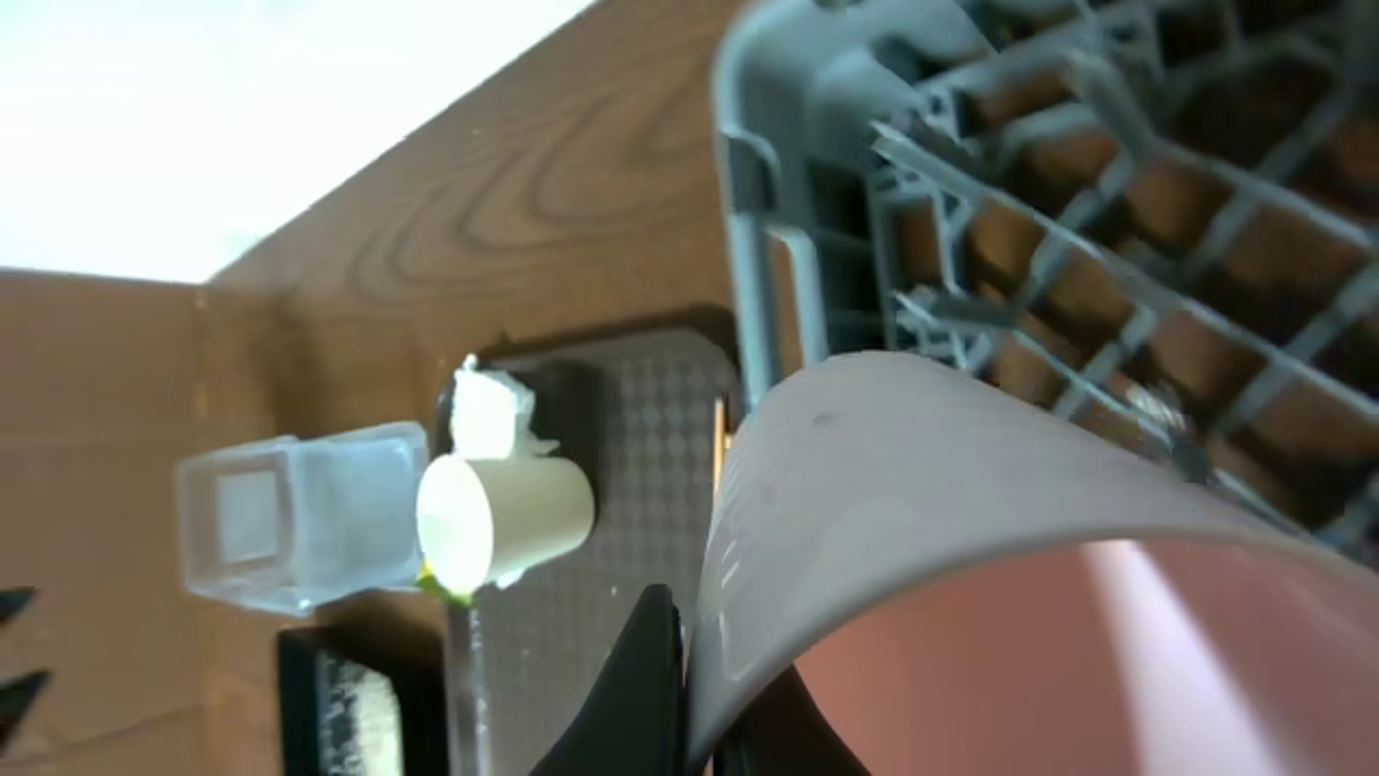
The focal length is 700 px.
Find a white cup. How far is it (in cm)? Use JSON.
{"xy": [505, 509], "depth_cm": 37.4}
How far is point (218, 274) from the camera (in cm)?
96.8
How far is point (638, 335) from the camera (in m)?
0.408
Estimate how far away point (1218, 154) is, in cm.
22.7
